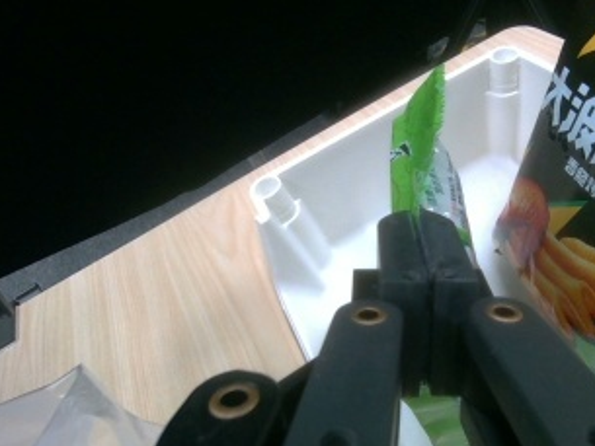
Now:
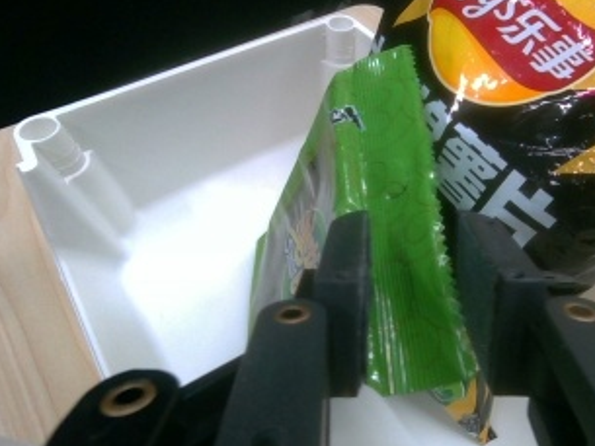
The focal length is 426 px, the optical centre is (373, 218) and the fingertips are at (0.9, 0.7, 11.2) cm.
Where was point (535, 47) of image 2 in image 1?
out of view
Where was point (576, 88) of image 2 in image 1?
out of view
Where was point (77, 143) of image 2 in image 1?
[290, 194]
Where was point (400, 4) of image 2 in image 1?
[584, 35]
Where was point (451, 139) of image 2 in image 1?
out of view
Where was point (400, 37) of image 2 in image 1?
[588, 67]
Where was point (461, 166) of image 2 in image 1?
out of view
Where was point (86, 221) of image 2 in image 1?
[299, 258]
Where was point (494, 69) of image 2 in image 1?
out of view
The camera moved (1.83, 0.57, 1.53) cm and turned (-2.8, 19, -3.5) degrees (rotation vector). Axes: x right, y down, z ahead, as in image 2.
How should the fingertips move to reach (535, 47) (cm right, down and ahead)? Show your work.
In image 1: out of view, so can't triangulate
Estimated depth ~ 12.4 cm
Right of the camera = (x - centre x) * depth / focal length = (535 - 373) * 12.4 / 426 = 4.7 cm
Down from the camera = (y - centre y) * depth / focal length = (47 - 218) * 12.4 / 426 = -5.0 cm
From the fingertips = (right, down, depth) - fingertips = (4.7, -5.0, 12.4) - (0.9, 0.7, 11.2) = (3.8, -5.7, 1.2) cm
Would the fingertips close on that exact spot? no
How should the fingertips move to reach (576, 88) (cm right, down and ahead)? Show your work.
In image 1: out of view, so can't triangulate
Estimated depth ~ 11.8 cm
Right of the camera = (x - centre x) * depth / focal length = (576 - 373) * 11.8 / 426 = 5.6 cm
Down from the camera = (y - centre y) * depth / focal length = (88 - 218) * 11.8 / 426 = -3.6 cm
From the fingertips = (right, down, depth) - fingertips = (5.6, -3.6, 11.8) - (0.9, 0.7, 11.2) = (4.7, -4.3, 0.6) cm
Would the fingertips close on that exact spot? no
